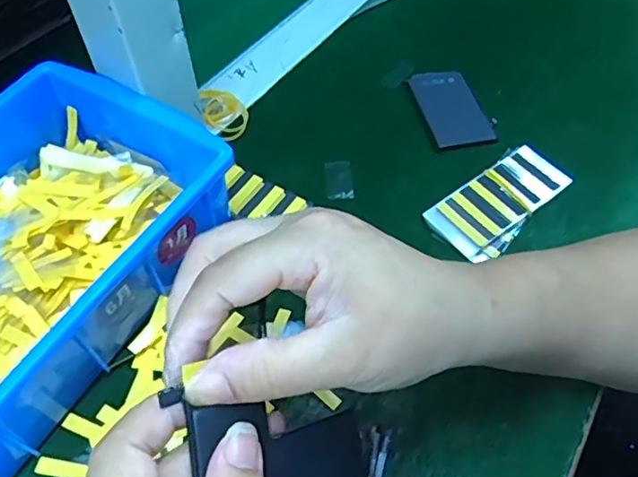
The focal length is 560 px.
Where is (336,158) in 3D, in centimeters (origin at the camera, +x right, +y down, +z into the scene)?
(1.3, -5.7, 39.8)

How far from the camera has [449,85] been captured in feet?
1.403

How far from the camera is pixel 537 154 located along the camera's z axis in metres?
0.384

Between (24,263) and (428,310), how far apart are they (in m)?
0.227

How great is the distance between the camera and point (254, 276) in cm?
19.1

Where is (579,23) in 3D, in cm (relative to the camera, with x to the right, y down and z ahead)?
(28.4, -23.5, 57.9)

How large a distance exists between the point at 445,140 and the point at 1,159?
0.931ft

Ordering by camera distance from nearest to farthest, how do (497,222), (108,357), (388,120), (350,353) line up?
(350,353)
(108,357)
(497,222)
(388,120)

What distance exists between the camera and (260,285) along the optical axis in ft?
0.629

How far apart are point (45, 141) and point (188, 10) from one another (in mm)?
2140

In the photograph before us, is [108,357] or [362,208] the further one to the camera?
[362,208]

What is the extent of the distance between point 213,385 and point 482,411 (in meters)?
0.161

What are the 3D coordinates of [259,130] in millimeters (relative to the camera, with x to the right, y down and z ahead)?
(-42, -80, 415)

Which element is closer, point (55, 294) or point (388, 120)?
point (55, 294)

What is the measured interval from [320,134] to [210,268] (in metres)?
0.240

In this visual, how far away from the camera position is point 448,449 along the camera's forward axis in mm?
277

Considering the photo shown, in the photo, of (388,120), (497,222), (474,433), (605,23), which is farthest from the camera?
(605,23)

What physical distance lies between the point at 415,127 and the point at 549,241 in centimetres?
12.9

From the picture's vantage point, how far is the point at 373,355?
0.187 meters

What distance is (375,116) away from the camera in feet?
1.380

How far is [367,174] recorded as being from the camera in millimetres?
384

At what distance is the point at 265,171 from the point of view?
1.240ft

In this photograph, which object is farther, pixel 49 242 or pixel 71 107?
pixel 71 107
